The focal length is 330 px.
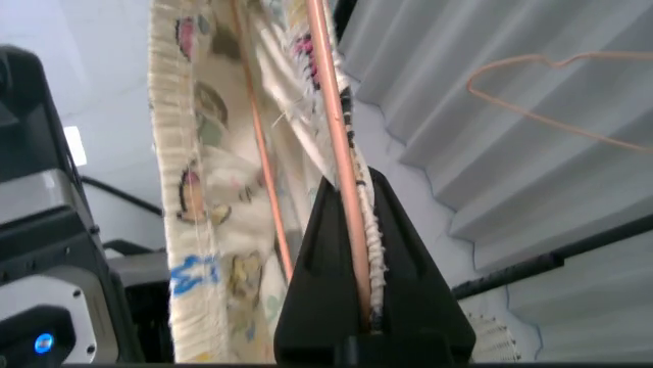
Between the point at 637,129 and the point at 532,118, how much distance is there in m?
0.275

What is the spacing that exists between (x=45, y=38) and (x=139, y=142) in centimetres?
63.0

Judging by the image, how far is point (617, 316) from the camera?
3.474 feet

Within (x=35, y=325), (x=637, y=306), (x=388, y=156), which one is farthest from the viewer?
(x=388, y=156)

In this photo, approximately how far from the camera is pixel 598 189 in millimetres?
979

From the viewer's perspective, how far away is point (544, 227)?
1133mm

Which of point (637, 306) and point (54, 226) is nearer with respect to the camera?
point (54, 226)

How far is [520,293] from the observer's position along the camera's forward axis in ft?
4.316

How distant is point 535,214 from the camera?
1162 mm

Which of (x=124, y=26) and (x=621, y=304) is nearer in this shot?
(x=621, y=304)

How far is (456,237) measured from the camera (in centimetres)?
145.0

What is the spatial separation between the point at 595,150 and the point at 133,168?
4.904 feet

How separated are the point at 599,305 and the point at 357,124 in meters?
1.176

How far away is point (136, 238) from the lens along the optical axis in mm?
1056

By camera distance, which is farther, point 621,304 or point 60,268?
point 621,304

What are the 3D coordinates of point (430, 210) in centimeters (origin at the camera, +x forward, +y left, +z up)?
(149.9, -48.6, -12.0)

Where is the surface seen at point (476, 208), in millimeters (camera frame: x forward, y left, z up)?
(1344, -630, -100)

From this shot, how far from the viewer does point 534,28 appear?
100.3cm

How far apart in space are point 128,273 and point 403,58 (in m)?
1.342

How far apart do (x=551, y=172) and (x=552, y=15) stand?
1.543 ft

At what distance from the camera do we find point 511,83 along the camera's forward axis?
1.123 meters

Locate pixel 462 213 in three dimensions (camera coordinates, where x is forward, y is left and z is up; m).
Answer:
(1.433, -0.608, -0.128)

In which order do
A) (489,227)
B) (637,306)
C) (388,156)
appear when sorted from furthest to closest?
(388,156) > (489,227) > (637,306)
